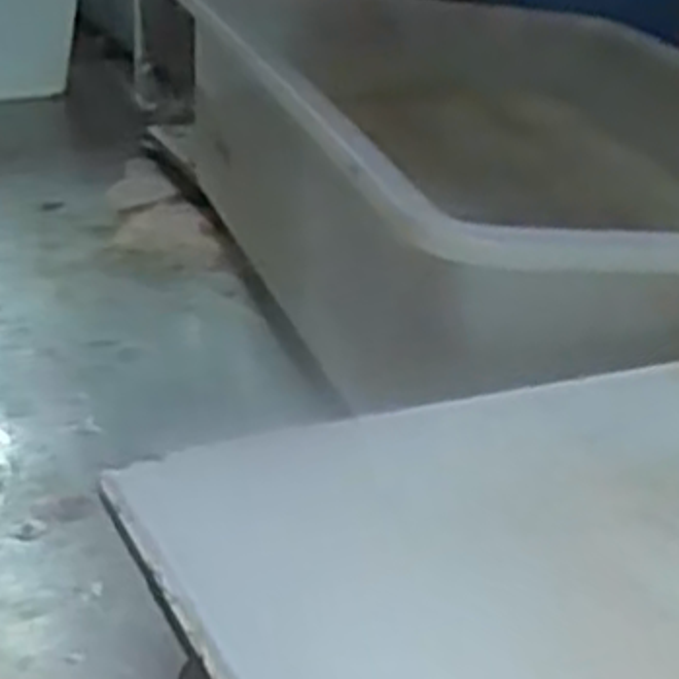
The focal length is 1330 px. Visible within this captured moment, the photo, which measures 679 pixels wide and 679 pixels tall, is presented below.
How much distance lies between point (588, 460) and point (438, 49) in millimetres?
508

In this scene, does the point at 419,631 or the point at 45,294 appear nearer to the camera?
the point at 419,631

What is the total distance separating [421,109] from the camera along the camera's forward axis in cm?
99.6

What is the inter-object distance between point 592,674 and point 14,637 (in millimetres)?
277

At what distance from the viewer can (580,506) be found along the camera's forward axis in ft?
1.643

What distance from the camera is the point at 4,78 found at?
1108mm

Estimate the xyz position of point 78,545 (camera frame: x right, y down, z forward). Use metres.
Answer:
(-0.126, 0.100, 0.645)

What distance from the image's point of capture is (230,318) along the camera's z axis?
862 mm

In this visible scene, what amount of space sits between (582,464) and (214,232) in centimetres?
49.4

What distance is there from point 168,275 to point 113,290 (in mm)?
45

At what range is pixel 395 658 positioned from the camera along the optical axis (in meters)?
0.415

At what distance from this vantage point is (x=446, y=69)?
3.194 feet

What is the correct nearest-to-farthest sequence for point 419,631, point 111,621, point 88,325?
point 419,631 < point 111,621 < point 88,325

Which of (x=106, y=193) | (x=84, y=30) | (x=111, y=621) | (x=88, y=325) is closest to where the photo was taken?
(x=111, y=621)

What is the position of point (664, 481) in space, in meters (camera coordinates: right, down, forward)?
(0.126, 0.055, 0.518)

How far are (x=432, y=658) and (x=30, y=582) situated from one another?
0.259 meters

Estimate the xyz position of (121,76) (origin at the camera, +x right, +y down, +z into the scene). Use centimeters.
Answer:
(-18.9, -22.8, 114.2)

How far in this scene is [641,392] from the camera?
1.905ft

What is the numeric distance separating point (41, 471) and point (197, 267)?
256 mm

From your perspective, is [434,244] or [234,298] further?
[234,298]

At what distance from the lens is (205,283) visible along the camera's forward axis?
2.952 feet

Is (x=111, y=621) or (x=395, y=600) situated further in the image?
(x=111, y=621)

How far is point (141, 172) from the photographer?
3.473 ft
